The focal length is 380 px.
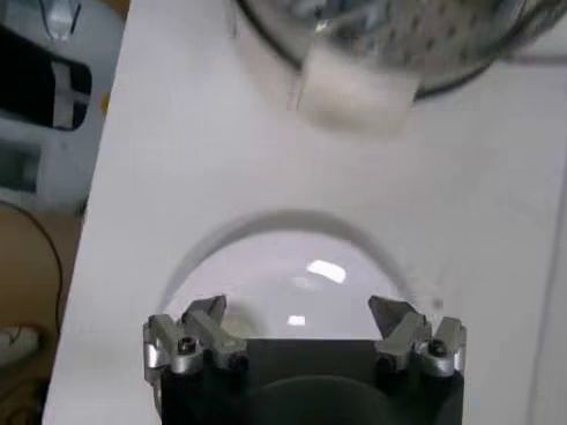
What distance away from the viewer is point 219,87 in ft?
1.511

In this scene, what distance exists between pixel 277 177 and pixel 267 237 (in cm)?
7.5

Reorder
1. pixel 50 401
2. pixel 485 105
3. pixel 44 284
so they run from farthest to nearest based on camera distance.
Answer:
pixel 44 284, pixel 485 105, pixel 50 401

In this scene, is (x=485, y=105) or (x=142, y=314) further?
(x=485, y=105)

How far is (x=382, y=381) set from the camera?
140mm

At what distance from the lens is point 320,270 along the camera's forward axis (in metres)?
0.459

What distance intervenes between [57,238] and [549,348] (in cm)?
117.0

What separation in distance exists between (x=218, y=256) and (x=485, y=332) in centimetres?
35.6

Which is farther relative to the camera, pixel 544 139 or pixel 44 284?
pixel 44 284

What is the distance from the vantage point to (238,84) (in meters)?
0.462

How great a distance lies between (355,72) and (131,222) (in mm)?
312

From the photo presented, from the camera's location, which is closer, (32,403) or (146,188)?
(146,188)

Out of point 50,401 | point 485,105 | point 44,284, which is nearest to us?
point 50,401

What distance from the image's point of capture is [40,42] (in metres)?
0.939

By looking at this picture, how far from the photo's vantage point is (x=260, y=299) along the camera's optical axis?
45.2cm

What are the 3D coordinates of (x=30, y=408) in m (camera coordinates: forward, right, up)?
(1.085, -0.737, -0.570)

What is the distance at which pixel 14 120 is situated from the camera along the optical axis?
891 mm

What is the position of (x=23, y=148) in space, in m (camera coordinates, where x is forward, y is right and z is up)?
(0.911, -0.634, 0.156)

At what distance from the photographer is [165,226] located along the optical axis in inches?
17.61

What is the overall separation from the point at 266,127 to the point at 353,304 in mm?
241

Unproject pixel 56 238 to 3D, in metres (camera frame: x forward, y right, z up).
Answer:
(1.084, -0.659, -0.075)

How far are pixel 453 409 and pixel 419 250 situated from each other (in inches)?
14.39

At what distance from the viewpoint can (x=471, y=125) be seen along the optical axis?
0.490 metres
